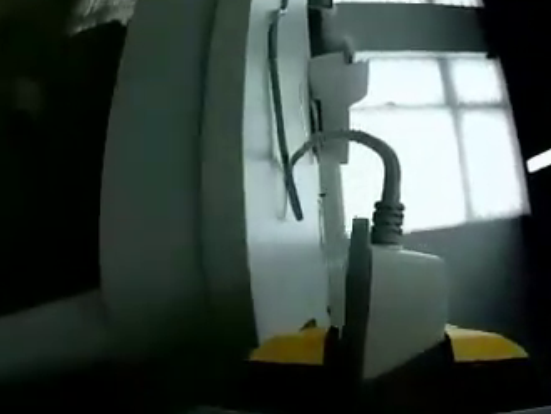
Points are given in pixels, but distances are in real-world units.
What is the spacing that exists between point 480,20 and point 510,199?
1889mm

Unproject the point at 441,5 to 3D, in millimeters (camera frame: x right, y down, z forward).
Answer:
(1567, -2035, 2795)

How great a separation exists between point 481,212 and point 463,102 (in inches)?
40.10

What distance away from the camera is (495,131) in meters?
2.600

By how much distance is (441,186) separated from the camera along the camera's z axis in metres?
2.612

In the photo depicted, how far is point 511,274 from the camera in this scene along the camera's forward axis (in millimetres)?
2416

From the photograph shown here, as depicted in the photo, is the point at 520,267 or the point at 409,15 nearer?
the point at 520,267

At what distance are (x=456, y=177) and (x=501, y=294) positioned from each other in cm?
109.4

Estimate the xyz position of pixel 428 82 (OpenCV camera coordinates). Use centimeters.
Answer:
(132.5, -110.9, 274.3)

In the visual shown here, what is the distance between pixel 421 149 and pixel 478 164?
53.1 centimetres

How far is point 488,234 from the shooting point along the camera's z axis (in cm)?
249.8

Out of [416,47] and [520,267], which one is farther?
[416,47]

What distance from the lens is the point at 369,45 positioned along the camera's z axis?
2.815m

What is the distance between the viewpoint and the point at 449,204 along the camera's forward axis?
2584mm

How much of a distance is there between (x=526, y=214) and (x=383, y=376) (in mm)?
3177

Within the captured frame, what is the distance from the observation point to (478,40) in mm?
2696

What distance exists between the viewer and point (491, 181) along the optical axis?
8.361ft

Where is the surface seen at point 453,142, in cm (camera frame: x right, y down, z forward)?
(149.3, -53.8, 264.5)

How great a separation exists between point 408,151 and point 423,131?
9.26 inches

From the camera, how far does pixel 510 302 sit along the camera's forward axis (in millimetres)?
2387
